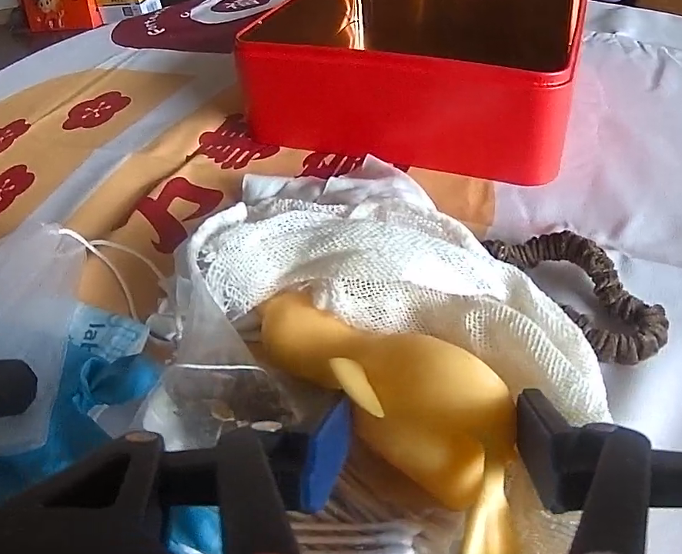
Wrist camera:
Checking: how far is pixel column 563, row 46 from my camera right now (cm)? A rough figure will do.
36

Checking: how far is pixel column 612, row 335 from my camera right now (cm)? A rough figure will do.
19

Checking: how far is pixel column 229, row 415 from my camera right now (cm)? A rough figure will do.
16

Checking: how far is pixel column 185, row 132 from my camera right now (cm)? A rough figure will do.
34

